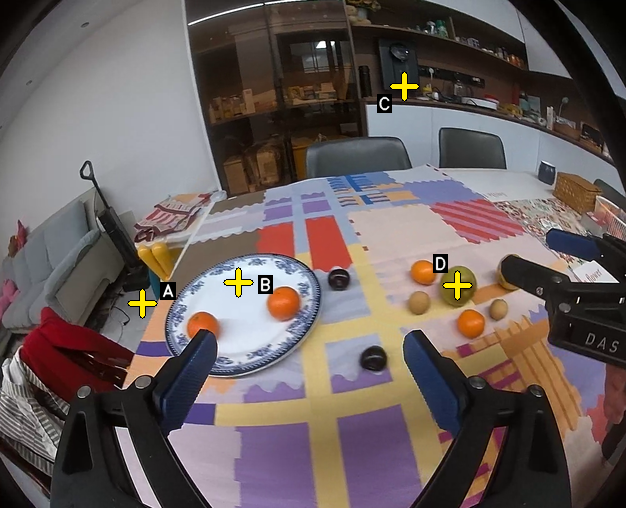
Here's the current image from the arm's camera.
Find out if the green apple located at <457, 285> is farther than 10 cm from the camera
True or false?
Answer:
true
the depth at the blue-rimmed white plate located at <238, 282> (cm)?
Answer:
approx. 35.5 cm
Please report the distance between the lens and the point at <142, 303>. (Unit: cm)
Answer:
approx. 146.5 cm
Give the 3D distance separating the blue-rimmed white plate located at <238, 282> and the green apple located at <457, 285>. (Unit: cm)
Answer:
approx. 30.4 cm
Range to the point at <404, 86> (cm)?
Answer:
approx. 125.0 cm
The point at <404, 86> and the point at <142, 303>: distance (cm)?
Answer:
approx. 240.8 cm
